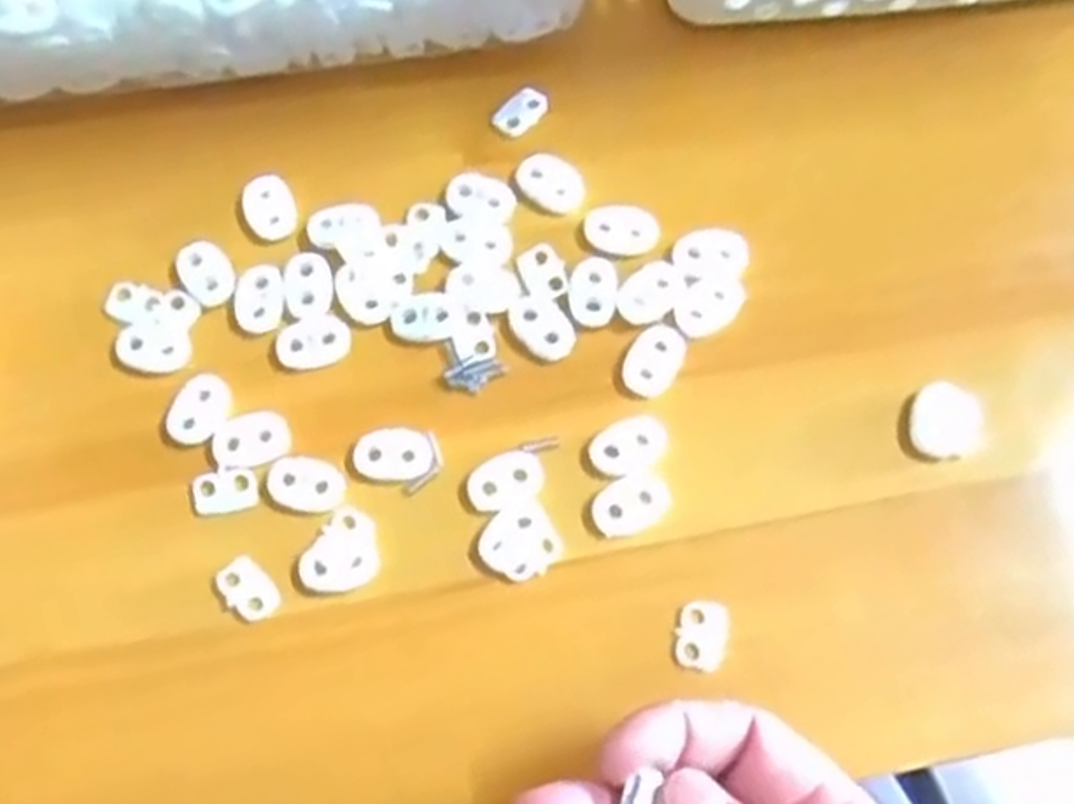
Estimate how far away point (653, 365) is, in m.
0.367
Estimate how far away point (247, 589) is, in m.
0.346
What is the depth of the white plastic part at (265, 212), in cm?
39.0
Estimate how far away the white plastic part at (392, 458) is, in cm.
36.0
